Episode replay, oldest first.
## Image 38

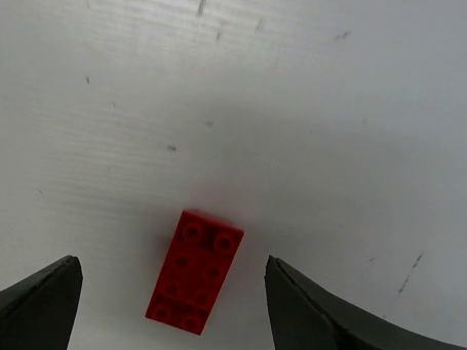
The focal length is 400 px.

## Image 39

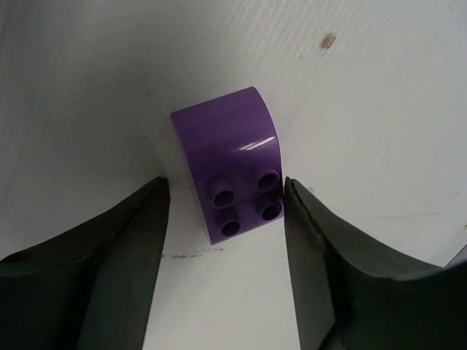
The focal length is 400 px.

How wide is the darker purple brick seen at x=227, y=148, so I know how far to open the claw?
3.1cm
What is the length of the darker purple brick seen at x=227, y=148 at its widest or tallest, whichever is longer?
5.0cm
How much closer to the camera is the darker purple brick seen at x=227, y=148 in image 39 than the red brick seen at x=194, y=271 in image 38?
6.9cm
